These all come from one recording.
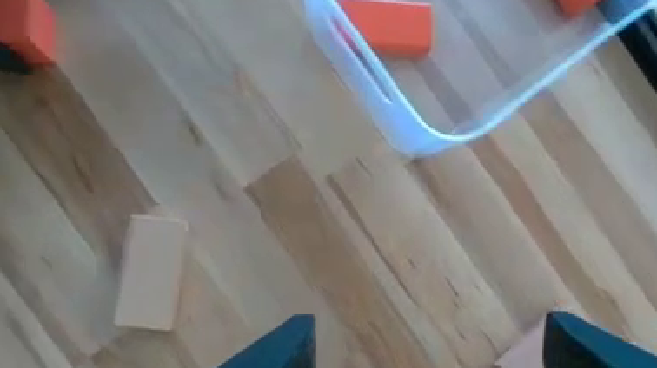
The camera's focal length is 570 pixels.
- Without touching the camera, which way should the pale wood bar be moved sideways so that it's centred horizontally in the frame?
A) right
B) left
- A
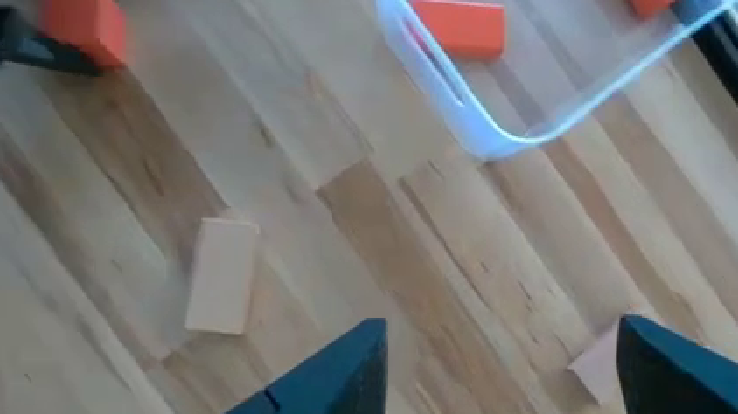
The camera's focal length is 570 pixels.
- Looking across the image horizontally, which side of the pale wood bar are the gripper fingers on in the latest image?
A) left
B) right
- B
